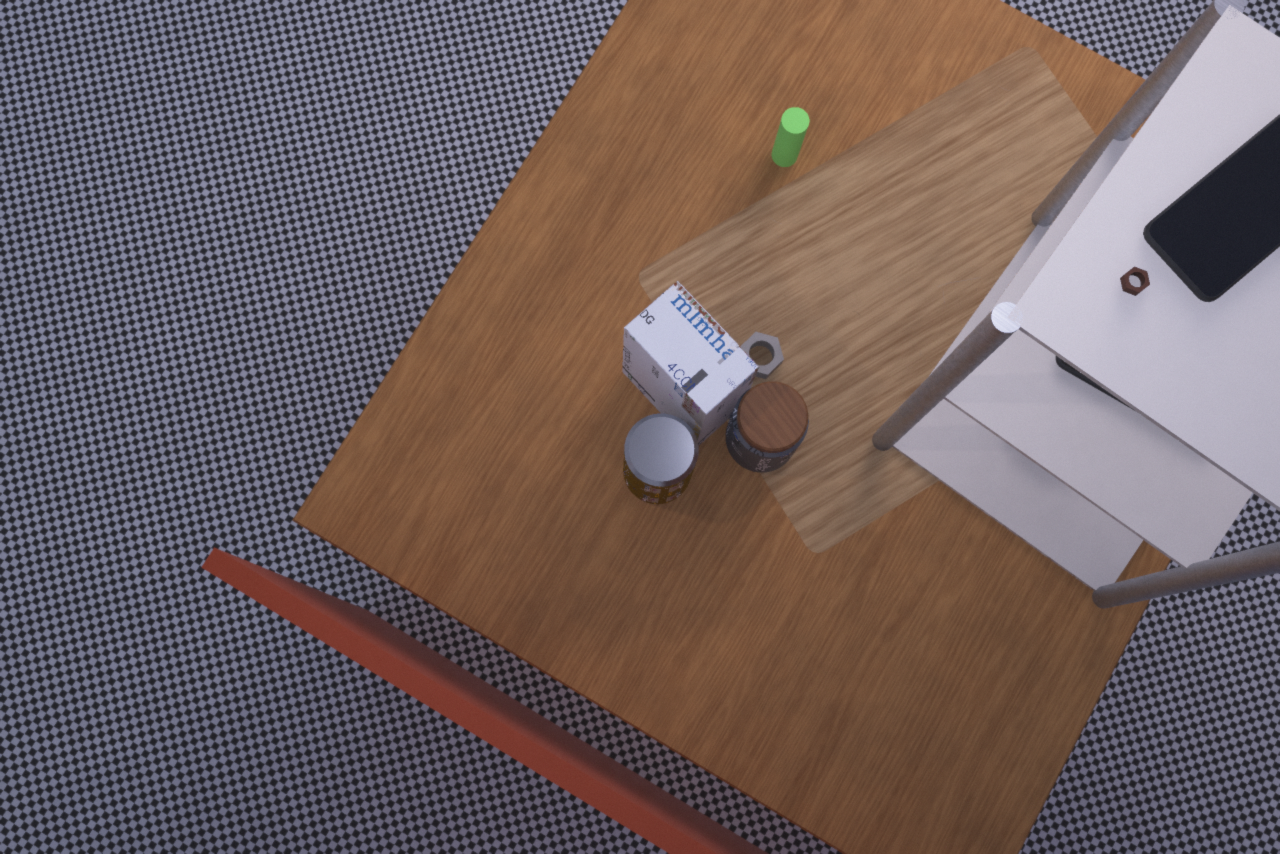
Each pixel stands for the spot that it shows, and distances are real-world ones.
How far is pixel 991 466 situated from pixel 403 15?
1268 mm

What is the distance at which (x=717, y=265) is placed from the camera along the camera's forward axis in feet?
4.75

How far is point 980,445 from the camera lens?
1.41m

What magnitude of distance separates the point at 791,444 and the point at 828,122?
1.231ft

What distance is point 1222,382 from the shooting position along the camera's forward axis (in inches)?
38.14

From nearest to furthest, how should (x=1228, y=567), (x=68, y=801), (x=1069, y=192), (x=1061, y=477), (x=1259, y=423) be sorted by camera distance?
(x=1259, y=423) → (x=1228, y=567) → (x=1061, y=477) → (x=1069, y=192) → (x=68, y=801)

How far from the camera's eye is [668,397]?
4.353 ft

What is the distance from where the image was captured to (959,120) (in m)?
1.48

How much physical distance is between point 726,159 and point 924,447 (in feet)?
1.15

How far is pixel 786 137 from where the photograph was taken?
55.08 inches

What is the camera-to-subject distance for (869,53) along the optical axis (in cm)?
149.6

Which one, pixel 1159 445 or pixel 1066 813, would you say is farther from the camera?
pixel 1066 813

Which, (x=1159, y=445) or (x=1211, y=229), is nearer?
(x=1211, y=229)

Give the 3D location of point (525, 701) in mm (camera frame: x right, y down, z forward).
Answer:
(-160, 384, 2034)

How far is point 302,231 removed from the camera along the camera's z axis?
215.8 centimetres

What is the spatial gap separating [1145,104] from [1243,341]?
279mm

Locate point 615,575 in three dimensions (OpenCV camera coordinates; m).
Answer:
(-0.023, 0.142, 1.388)
